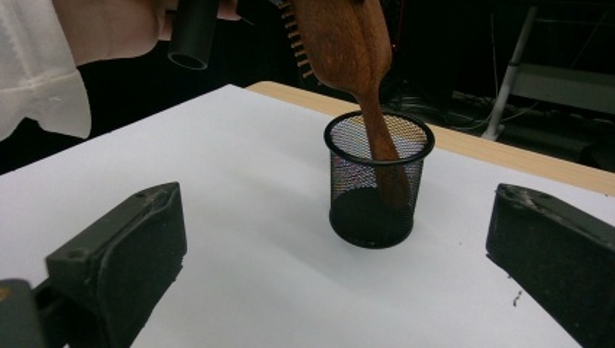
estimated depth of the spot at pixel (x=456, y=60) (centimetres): 146.4
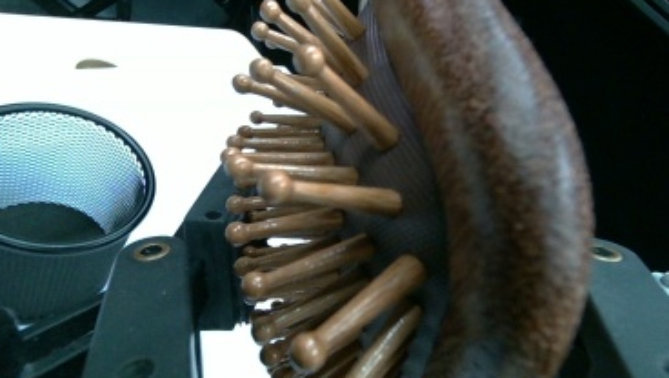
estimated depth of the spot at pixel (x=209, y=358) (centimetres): 28.0
